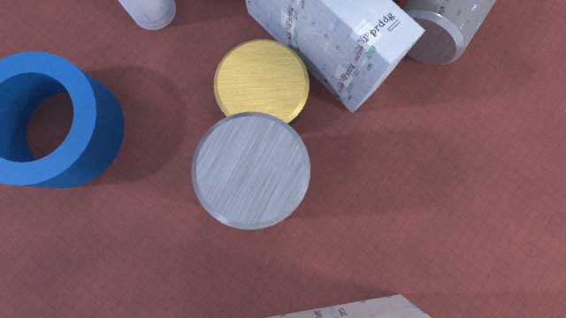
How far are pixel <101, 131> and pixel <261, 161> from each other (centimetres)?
Roughly 16 centimeters
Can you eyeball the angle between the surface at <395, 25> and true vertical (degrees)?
Roughly 90 degrees
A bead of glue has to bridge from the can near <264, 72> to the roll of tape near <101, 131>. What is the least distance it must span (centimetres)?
Roughly 9 centimeters
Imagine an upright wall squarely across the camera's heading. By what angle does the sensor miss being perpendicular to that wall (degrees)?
Roughly 8 degrees
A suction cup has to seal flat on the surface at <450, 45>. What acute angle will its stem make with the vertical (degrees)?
Roughly 90 degrees
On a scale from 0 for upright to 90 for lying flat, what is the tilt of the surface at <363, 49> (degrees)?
Roughly 0 degrees
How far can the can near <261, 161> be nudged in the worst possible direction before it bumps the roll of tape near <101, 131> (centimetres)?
Roughly 10 centimeters
